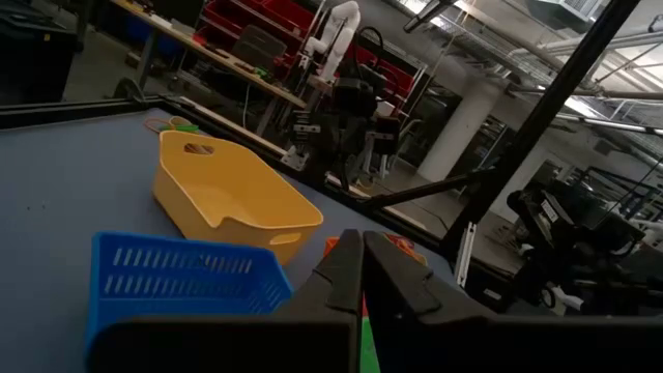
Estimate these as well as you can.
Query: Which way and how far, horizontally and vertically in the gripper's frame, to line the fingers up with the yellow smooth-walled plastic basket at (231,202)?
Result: 166 millimetres left and 136 millimetres down.
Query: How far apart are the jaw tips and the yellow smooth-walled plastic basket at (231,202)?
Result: 429 millimetres.
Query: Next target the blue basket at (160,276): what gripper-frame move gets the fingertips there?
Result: 162 millimetres left, 115 millimetres down and 149 millimetres forward.
